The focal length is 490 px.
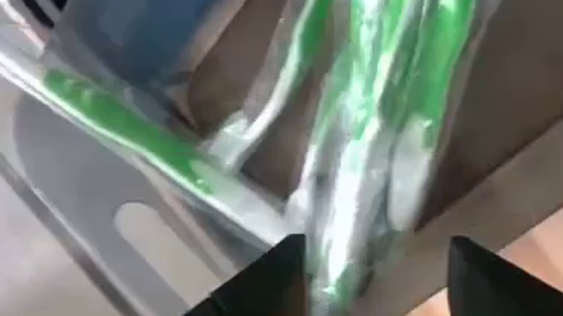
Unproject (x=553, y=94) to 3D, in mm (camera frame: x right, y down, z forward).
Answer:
(98, -23, 167)

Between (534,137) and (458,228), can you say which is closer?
(534,137)

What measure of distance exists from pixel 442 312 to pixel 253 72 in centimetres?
13.6

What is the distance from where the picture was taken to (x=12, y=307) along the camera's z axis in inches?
77.60

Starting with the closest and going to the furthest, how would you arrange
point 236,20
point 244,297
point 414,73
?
point 244,297, point 414,73, point 236,20

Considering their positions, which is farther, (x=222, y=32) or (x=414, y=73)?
(x=222, y=32)

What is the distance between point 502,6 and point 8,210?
1.906 m

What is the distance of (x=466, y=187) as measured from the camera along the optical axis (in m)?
0.191

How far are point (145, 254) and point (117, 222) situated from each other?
0.048 feet

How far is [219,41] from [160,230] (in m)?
0.085

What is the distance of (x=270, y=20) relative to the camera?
206mm

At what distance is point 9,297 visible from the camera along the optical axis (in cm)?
195.7

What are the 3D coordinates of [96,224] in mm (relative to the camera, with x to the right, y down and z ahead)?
(-63, 23, 178)

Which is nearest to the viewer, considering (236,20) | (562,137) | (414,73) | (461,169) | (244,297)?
(244,297)

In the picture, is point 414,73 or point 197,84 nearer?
point 414,73

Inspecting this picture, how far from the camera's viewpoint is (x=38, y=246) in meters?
1.775

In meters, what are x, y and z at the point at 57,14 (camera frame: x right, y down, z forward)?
(-0.099, -0.064, 0.235)

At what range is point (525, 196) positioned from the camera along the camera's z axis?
0.182 metres

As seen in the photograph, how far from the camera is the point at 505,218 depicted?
0.616 feet

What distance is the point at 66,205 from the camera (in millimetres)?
176

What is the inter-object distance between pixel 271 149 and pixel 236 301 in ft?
0.478

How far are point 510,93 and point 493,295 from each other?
4.68 inches

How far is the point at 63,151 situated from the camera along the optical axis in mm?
177
